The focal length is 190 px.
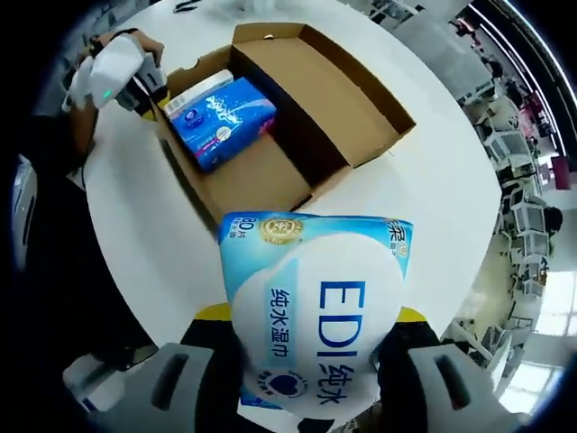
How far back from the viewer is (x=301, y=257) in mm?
67

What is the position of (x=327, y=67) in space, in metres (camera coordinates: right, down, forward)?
(0.044, -0.265, 0.248)

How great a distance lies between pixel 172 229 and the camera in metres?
0.24

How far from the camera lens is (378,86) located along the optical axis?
0.778 feet

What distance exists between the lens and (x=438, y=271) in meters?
0.34

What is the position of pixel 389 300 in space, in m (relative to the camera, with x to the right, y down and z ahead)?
(0.034, 0.032, 0.064)

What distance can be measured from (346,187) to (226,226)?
0.844 ft

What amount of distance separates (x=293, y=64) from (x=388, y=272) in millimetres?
308

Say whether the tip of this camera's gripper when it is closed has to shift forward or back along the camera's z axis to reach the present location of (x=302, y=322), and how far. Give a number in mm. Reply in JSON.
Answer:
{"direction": "back", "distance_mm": 63}

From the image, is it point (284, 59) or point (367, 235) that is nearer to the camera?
point (367, 235)

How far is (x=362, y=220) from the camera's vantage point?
7.3 centimetres

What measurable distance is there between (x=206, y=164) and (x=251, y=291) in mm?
213

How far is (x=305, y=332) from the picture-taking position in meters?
0.07

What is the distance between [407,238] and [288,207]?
0.22 meters

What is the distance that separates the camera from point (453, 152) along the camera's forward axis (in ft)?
1.33

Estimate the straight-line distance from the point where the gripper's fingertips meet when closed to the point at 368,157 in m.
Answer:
0.18

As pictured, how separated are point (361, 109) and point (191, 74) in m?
0.28

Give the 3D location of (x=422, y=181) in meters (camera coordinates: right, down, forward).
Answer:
(0.263, -0.084, 0.350)

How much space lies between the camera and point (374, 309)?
6.4cm

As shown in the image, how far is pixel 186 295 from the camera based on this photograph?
9.11 inches

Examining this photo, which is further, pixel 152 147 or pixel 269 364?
pixel 152 147

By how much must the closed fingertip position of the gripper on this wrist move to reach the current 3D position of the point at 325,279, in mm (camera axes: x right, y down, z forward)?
(-3, -34, -63)

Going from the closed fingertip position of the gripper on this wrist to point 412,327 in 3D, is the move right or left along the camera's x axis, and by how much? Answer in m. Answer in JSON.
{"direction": "right", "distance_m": 0.041}

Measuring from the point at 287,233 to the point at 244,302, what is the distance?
0.03 meters

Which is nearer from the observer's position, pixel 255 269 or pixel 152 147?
pixel 255 269
